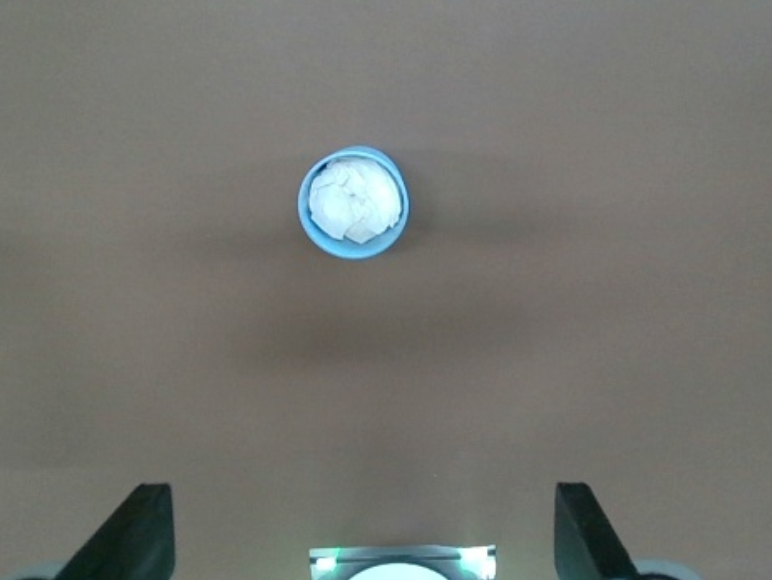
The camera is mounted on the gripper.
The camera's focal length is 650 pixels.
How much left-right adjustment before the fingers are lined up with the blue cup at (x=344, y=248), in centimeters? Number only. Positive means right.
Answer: -4
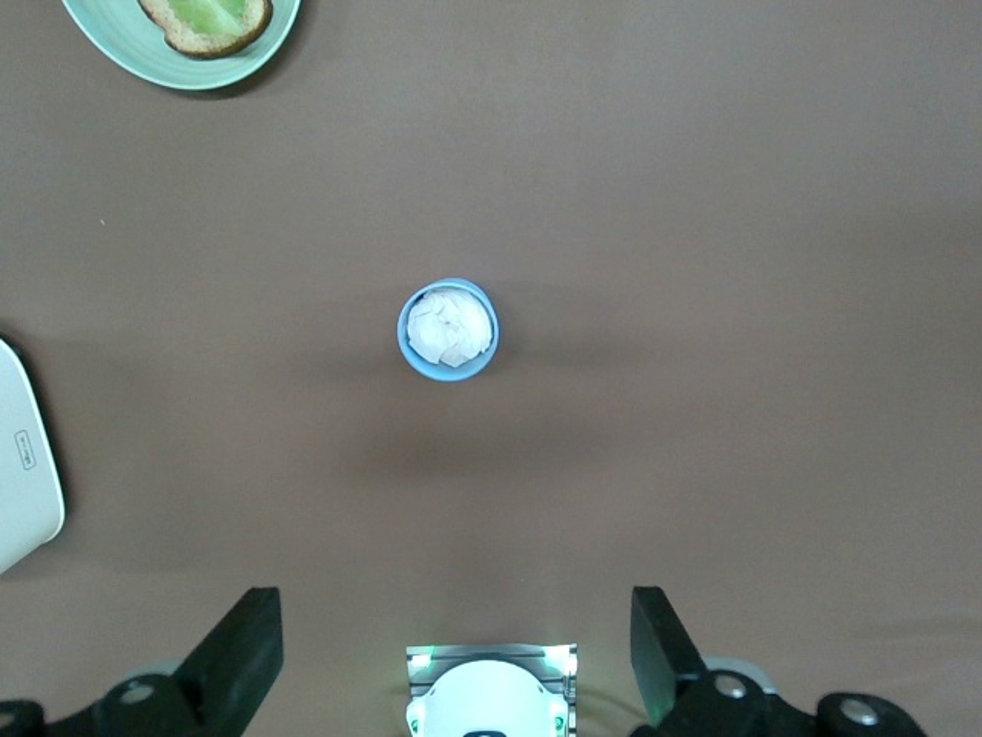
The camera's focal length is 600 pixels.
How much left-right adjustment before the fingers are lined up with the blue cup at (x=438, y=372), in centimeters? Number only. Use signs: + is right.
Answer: -4
